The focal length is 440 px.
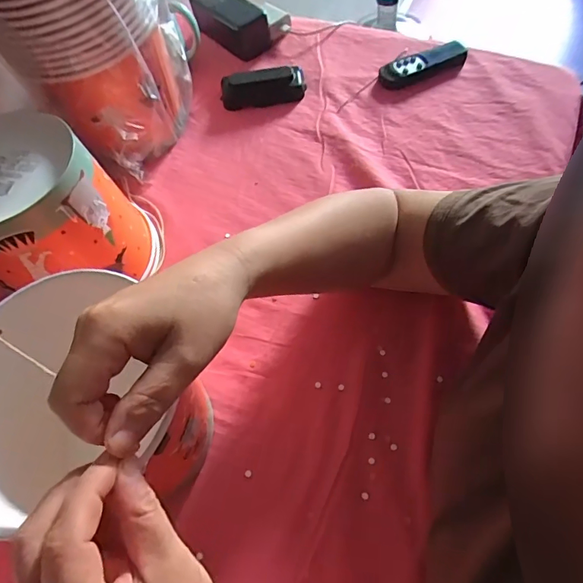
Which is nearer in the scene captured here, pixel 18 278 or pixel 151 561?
pixel 151 561

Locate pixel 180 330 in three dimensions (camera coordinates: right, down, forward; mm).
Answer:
(-54, 19, 215)

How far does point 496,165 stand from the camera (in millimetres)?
496

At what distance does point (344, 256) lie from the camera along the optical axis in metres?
0.34

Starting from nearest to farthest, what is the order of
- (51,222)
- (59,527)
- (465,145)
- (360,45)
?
(59,527)
(51,222)
(465,145)
(360,45)

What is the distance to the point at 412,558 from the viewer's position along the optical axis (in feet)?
1.05

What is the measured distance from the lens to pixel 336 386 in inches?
15.39

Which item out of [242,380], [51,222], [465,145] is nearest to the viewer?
[51,222]

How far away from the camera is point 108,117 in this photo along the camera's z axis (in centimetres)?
46.7

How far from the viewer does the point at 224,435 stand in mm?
378

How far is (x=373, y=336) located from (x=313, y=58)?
42.4 centimetres

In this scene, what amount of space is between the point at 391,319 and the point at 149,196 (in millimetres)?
311

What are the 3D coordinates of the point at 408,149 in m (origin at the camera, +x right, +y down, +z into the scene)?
(0.137, -0.166, 0.518)

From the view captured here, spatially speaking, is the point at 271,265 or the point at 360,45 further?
the point at 360,45

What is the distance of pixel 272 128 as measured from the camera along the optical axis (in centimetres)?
54.8

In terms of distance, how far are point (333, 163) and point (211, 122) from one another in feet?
0.59

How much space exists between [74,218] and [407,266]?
0.28 m

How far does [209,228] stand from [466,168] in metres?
0.29

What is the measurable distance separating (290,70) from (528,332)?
17.84 inches

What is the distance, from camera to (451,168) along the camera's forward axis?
497 millimetres

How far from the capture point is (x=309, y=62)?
61.7 centimetres

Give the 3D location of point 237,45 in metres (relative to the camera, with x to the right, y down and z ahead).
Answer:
(-0.081, -0.367, 0.661)

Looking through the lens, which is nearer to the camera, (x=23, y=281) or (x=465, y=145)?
(x=23, y=281)
